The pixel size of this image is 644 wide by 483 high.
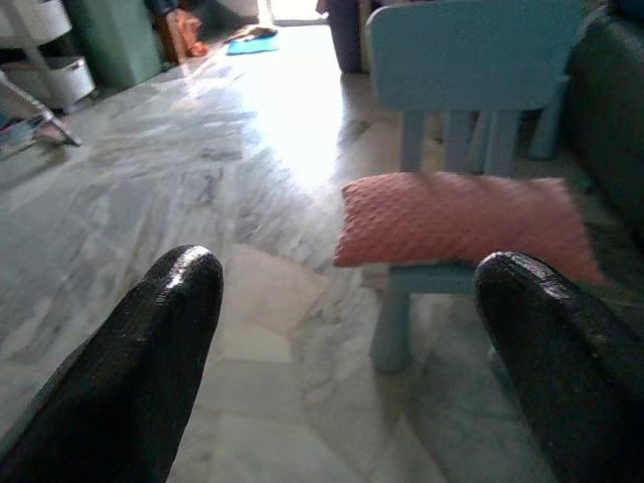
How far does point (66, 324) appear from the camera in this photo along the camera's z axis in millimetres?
1076

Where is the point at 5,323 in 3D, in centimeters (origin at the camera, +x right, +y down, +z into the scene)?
(-86.5, 23.1, 109.6)

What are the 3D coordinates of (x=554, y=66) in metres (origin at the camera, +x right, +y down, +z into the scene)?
(0.424, -0.317, 0.750)

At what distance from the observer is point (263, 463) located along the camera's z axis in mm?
801

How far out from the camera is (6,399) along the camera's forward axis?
3.023ft

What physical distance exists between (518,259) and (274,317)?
985mm

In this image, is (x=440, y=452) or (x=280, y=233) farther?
(x=280, y=233)

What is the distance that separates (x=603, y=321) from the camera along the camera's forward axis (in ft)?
0.225

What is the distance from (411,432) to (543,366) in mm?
845

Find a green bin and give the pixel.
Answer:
(122, 34)

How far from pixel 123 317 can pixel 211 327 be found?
0.092 ft

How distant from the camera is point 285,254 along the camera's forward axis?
1219mm

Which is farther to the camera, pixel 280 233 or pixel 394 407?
pixel 280 233

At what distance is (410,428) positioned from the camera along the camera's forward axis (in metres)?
0.829

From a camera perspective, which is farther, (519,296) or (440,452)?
(440,452)

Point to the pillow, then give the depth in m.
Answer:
[458, 218], 0.688 m

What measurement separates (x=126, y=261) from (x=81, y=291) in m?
0.148

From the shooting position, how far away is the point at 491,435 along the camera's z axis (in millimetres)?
815

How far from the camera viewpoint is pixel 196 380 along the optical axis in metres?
0.088
